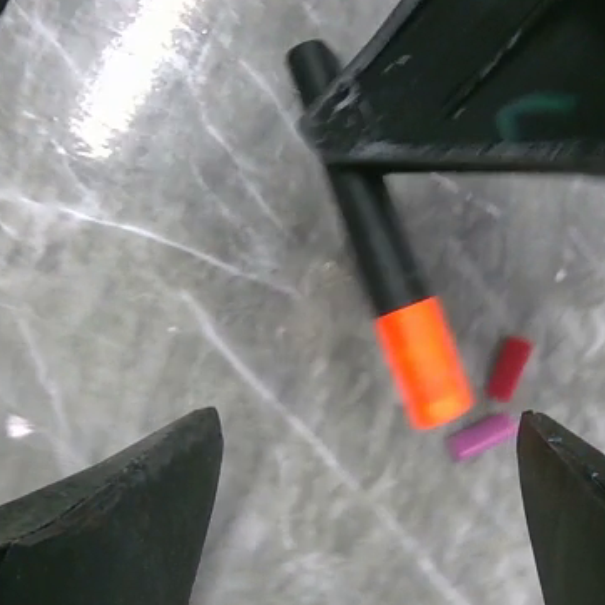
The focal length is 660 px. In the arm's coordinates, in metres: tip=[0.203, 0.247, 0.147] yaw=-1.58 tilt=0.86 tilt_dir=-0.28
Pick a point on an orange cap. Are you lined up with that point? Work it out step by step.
Orange cap: at (415, 336)
Going straight down, the gripper lands at: (284, 371)
Offset right in the image ≈ 0.019 m
Offset up in the image ≈ 0.020 m
Image right, in the arm's axes = (cos(yaw), sin(yaw)) = (cos(-1.58), sin(-1.58)) = (-0.009, -1.000)
Image up, in the arm's axes = (-sin(yaw), cos(yaw)) = (1.000, -0.009)
Move = offset right * image right + offset up * image up = 0.019 * (-0.009, -1.000) + 0.020 * (1.000, -0.009) = (0.020, -0.019) m
New position = tip + move = (0.203, 0.247) + (0.020, -0.019) = (0.223, 0.228) m
Length of the move = sqrt(0.020^2 + (-0.019)^2) = 0.028 m
Lined up (within 0.02 m)? 0.028 >= 0.02, so no
